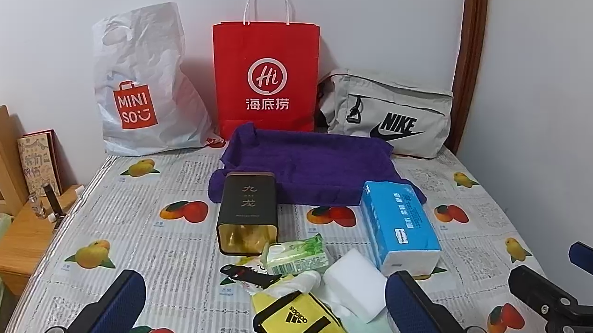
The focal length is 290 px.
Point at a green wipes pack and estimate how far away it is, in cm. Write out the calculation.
Location: (295, 254)
Endpoints: (261, 265), (326, 252)
Span in pixels = sqrt((326 - 261)^2 + (265 - 252)^2) = 66 px
Real span: about 8.0 cm
Depth = focal length * real span / span in pixels = 290 * 8.0 / 66 = 35.2 cm
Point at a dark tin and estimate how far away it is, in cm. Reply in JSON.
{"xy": [248, 215], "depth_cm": 37.5}
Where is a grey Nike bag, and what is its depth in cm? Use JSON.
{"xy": [388, 118], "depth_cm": 60.9}
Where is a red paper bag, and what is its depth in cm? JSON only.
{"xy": [266, 81], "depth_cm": 59.8}
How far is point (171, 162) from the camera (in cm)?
59.4
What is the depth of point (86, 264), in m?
0.36
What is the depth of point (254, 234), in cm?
37.6
